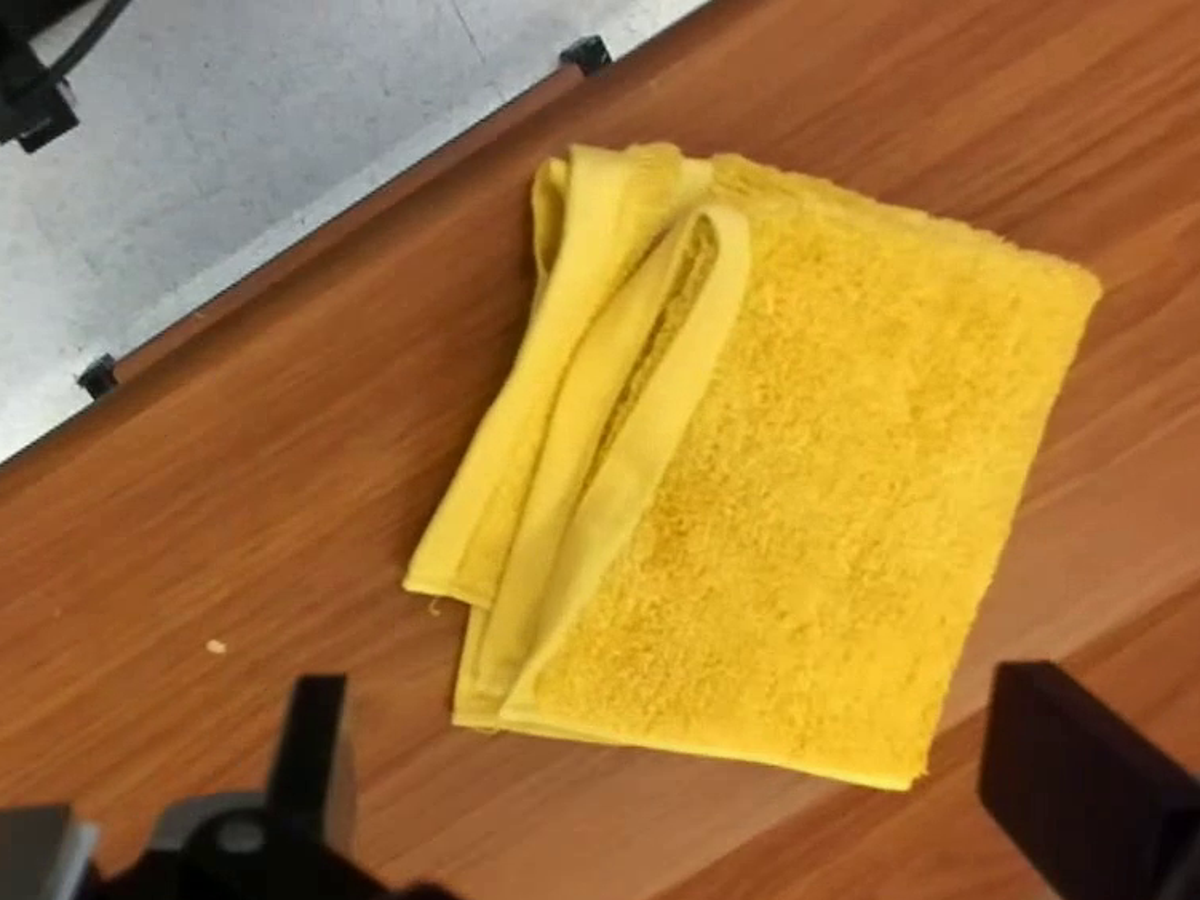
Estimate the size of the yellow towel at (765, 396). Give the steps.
Actual span ≈ 18.4 cm
Opposite edges: (649, 749), (835, 186)
Apparent span = √((835 − 649)² + (749 − 186)²) = 593 px
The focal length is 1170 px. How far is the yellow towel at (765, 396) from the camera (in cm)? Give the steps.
Depth = focal length × actual span ÷ apparent span = 1170 × 18.4 ÷ 593 = 36.3 cm
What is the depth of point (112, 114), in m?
1.018
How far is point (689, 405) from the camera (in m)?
0.347
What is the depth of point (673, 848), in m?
0.441
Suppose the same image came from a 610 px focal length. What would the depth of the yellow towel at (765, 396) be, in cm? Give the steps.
Depth = focal length × actual span ÷ apparent span = 610 × 18.4 ÷ 593 = 18.9 cm
